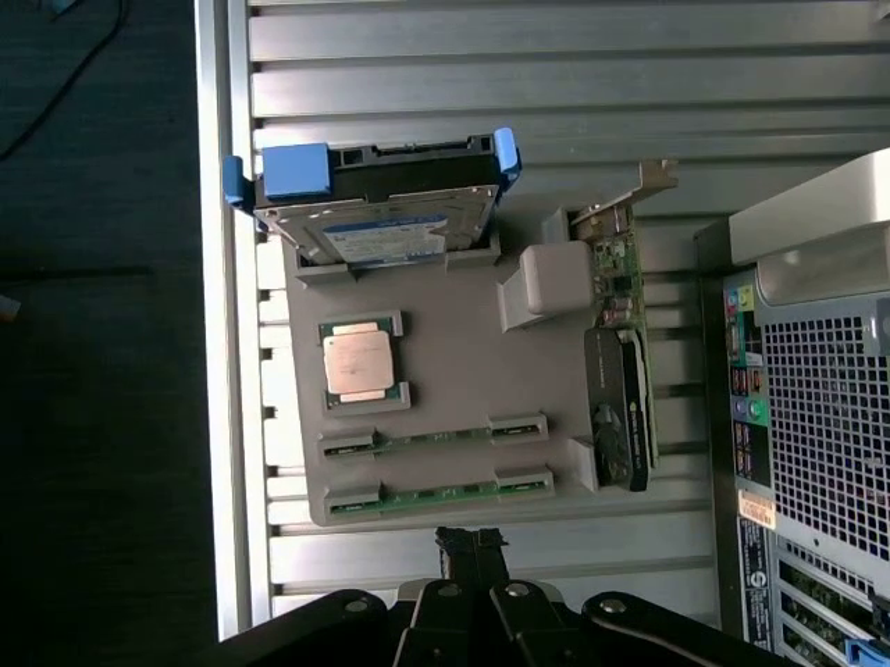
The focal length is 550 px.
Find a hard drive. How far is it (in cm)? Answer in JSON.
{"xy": [363, 207], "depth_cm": 23.0}
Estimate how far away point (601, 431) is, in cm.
33.2
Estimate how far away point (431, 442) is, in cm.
36.2
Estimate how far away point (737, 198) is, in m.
0.388
